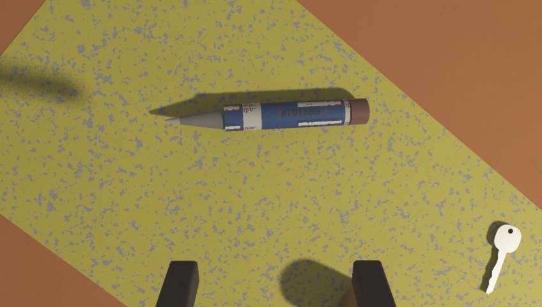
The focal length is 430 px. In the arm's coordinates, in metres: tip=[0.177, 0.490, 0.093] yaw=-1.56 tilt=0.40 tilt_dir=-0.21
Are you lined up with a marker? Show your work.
Marker: at (280, 115)
Going straight down, the gripper lands at: (259, 214)
Error right in the picture: about 0.014 m
Error up in the picture: about 0.069 m
Picture right, in the arm's axes = (cos(yaw), sin(yaw)) = (cos(-1.56), sin(-1.56)) = (0.011, -1.000)
Picture up, in the arm's axes = (-sin(yaw), cos(yaw)) = (1.000, 0.011)
Move = error right * picture right + error up * picture up = 0.014 * (0.011, -1.000) + 0.069 * (1.000, 0.011) = (0.069, -0.013) m
Goal = tip + move = (0.177, 0.490) + (0.069, -0.013) = (0.246, 0.477) m
Distance to move = sqrt(0.069^2 + (-0.013)^2) = 0.070 m
Lined up (within 0.02 m)? 0.070 >= 0.02, so no
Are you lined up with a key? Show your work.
Key: at (503, 247)
Going straight down, the gripper lands at: (259, 214)
Error right in the picture: about 0.180 m
Error up in the picture: about -0.027 m
Picture right, in the arm's axes = (cos(yaw), sin(yaw)) = (cos(-1.56), sin(-1.56)) = (0.011, -1.000)
Picture up, in the arm's axes = (-sin(yaw), cos(yaw)) = (1.000, 0.011)
Move = error right * picture right + error up * picture up = 0.180 * (0.011, -1.000) + (-0.027) * (1.000, 0.011) = (-0.025, -0.180) m
Goal = tip + move = (0.177, 0.490) + (-0.025, -0.180) = (0.152, 0.310) m
Distance to move = sqrt((-0.025)^2 + (-0.180)^2) = 0.182 m
Lined up (within 0.02 m)? 0.182 >= 0.02, so no
